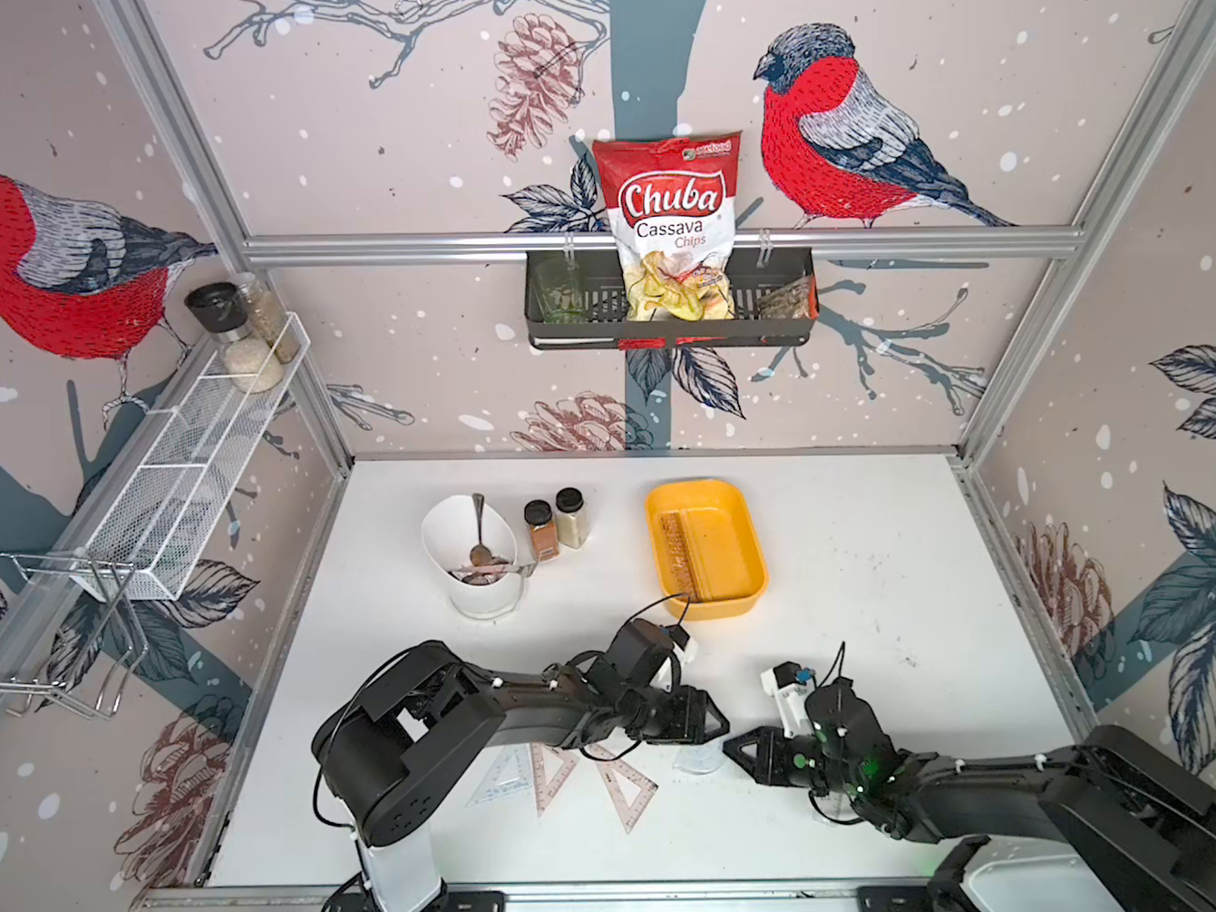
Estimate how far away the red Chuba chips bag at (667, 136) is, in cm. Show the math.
Opposite edges: (592, 141), (742, 131)
True size ≈ 18.5 cm
Apparent size = √((742 - 592)² + (141 - 131)²) = 150 px
Focal length ≈ 660 px
Distance from the camera = focal length · true size / apparent size = 660 · 18.5 / 150 = 81.4 cm
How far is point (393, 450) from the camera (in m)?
1.26
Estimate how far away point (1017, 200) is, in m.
0.92
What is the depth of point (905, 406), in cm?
121.9
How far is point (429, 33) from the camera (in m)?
0.78
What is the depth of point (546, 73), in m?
0.82
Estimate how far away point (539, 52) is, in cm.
79.7
